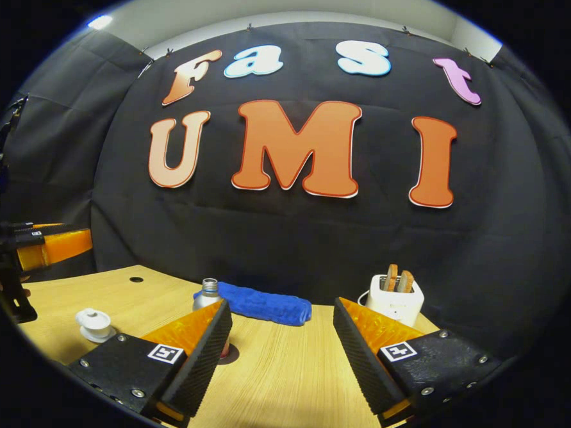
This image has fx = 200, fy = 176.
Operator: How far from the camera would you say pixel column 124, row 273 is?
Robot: 432 mm
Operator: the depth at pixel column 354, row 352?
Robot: 74 mm
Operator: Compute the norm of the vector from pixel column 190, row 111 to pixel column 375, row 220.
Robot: 656 mm
